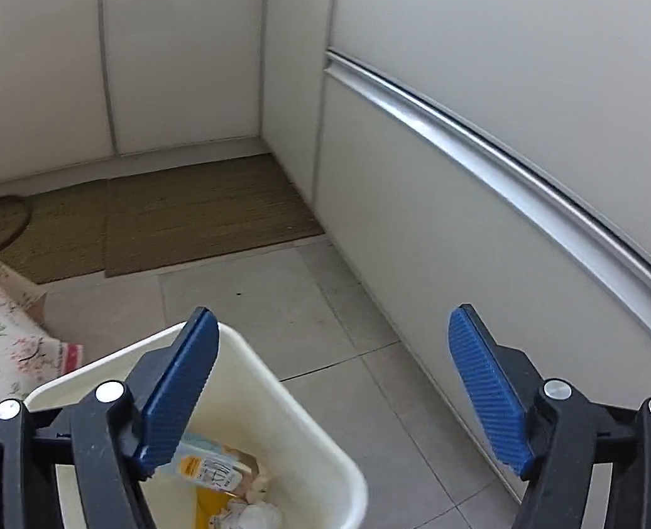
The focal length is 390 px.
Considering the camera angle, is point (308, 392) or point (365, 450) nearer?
point (365, 450)

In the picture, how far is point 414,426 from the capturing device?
53.2 centimetres

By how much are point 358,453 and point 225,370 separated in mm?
265

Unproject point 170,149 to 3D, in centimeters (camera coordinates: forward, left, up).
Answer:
(93.6, 41.4, 29.4)

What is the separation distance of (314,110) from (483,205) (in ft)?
1.341

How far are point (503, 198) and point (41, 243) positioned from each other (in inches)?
36.20

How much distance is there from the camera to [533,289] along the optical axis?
0.304m

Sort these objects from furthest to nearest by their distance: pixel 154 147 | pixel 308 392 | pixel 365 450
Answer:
1. pixel 154 147
2. pixel 308 392
3. pixel 365 450

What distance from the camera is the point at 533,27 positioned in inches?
8.96

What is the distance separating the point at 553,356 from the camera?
11.57 inches

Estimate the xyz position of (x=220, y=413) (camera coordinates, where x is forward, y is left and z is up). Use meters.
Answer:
(0.399, 0.116, -0.168)

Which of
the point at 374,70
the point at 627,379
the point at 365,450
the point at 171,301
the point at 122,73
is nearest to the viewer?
the point at 627,379

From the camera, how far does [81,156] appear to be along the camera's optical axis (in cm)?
82.5

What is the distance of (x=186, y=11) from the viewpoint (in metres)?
0.704

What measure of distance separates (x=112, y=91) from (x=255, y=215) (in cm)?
47.1

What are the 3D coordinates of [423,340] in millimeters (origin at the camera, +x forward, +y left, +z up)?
(496, -129, -102)

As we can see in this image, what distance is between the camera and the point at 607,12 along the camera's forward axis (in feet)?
0.543

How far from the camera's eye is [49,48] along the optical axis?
608 millimetres

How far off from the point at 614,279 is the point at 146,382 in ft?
0.952

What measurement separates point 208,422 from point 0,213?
2.913ft

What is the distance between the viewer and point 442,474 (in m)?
0.473

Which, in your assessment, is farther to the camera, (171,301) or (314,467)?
(171,301)
